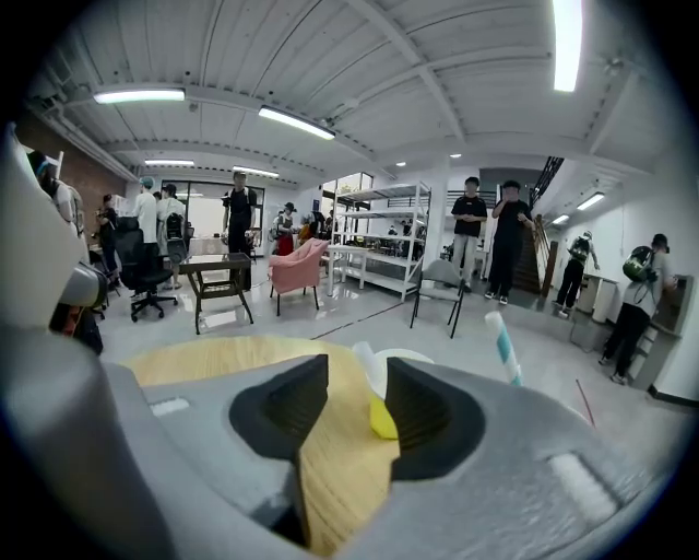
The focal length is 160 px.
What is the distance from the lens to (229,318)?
1.56 meters

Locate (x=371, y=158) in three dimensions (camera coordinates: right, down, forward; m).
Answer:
(0.409, -2.653, 3.267)

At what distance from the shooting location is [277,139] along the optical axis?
269.8 centimetres

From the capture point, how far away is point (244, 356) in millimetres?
238

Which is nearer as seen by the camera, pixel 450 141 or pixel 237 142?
pixel 450 141

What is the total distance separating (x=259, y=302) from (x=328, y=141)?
3.35 m

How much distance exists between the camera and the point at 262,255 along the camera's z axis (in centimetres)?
550.2

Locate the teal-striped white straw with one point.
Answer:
(502, 349)

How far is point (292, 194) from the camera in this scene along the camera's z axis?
559.6 centimetres

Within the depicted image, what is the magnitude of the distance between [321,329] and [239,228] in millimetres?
1910

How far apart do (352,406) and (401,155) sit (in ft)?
12.70

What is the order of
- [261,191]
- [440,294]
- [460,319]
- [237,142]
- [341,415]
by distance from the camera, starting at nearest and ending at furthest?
[341,415] < [440,294] < [460,319] < [237,142] < [261,191]

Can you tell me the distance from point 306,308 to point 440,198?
2742mm

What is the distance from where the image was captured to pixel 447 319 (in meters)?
2.04

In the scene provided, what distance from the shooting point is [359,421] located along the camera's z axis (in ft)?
0.51

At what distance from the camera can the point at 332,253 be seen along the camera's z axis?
2.45m

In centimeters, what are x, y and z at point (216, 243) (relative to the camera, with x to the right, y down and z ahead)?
(-268.4, -64.1, 268.7)

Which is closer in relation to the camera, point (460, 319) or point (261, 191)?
point (460, 319)
